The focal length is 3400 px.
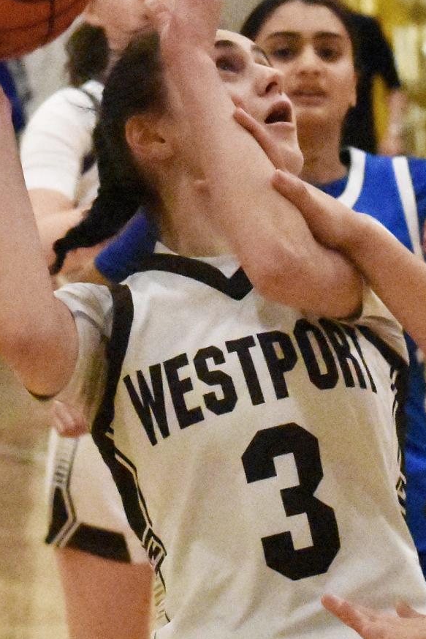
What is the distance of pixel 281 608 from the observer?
11.9 feet

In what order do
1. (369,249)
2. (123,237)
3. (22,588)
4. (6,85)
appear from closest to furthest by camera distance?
(369,249) → (123,237) → (6,85) → (22,588)

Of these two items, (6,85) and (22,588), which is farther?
(22,588)

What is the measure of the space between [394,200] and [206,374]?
63.8 inches

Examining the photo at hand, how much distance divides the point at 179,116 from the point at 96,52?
2.20 m

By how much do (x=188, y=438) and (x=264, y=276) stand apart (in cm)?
26

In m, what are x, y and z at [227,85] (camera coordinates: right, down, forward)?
(0.02, -0.27, 3.88)

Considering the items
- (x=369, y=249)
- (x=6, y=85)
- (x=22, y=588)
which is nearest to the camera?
(x=369, y=249)

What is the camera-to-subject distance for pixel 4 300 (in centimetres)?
356

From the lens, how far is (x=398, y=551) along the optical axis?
3.76 m

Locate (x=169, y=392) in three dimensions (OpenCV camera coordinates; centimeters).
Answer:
(-5, 8, 375)

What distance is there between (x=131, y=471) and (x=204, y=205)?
0.35 meters

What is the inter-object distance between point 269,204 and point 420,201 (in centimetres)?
177

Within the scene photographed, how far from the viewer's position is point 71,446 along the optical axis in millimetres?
5743

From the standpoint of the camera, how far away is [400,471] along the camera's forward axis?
395cm

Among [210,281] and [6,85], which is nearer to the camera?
[210,281]

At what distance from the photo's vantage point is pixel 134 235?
489cm

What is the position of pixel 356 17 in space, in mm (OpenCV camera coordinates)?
(428, -897, 10105)

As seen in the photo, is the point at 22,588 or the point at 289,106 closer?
the point at 289,106

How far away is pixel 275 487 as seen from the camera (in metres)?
3.68

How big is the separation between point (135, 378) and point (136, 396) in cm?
2

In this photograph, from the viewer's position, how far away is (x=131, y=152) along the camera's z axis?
4158 millimetres

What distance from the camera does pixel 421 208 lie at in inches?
208
